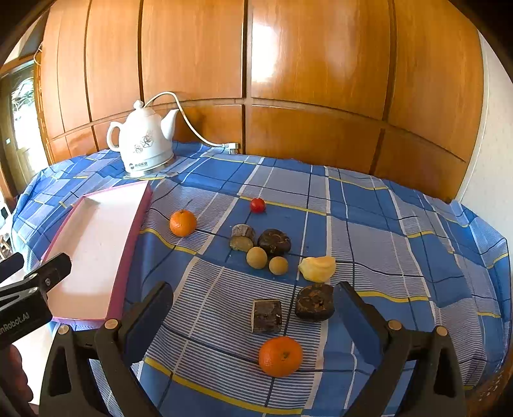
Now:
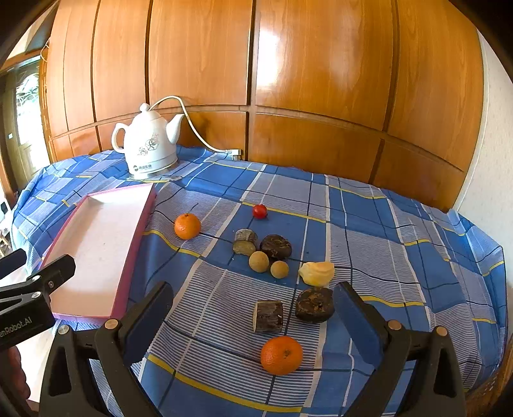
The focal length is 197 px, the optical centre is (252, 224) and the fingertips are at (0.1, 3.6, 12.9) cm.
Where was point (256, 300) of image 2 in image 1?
[254, 298]
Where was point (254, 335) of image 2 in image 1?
[252, 335]
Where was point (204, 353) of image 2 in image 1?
[201, 355]
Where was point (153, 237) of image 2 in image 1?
[148, 236]
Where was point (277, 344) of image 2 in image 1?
[275, 345]
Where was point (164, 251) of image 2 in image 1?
[160, 250]
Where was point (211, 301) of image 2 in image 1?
[208, 300]
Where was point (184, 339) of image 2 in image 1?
[181, 340]
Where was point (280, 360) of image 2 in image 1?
[278, 362]
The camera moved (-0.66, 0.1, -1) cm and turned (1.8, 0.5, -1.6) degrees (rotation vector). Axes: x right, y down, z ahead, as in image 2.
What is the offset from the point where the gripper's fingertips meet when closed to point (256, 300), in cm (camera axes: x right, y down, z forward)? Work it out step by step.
In image 1: (254, 298)
Lens distortion: small
With the camera's turn undone = (254, 298) rotated by (-1.8, -0.5, 1.6) degrees = (250, 305)
Disparity in x = 250 − 256 = -6 px, too small to triangulate
Depth ≈ 22.0 cm
Right of the camera ≈ 0.5 cm
Down from the camera ≈ 8.9 cm
Offset = (right, down, depth) − fingertips = (0.5, 8.9, 22.0) − (0.1, 3.6, 12.9) = (0.4, 5.3, 9.1) cm
Between the fingers? no
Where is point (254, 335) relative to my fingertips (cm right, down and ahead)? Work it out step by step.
In image 1: (252, 335)
Lens distortion: too large to triangulate
Depth ≈ 18.3 cm
Right of the camera ≈ 0.2 cm
Down from the camera ≈ 11.6 cm
Offset = (right, down, depth) − fingertips = (0.2, 11.6, 18.3) − (0.1, 3.6, 12.9) = (0.1, 8.0, 5.4) cm
Between the fingers? no
